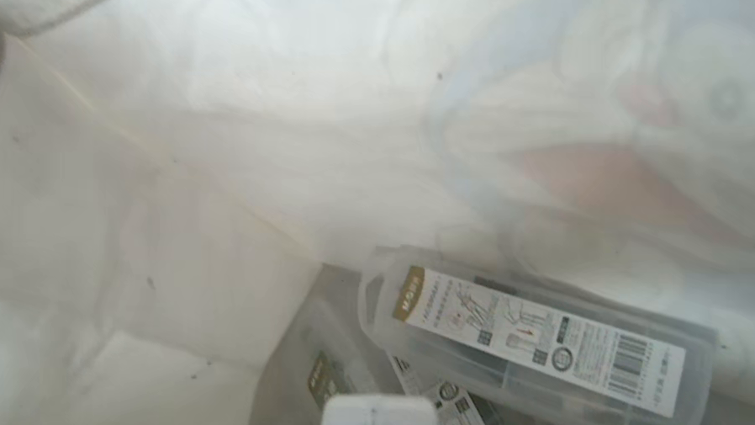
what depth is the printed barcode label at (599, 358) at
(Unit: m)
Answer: Estimated at 0.209 metres.
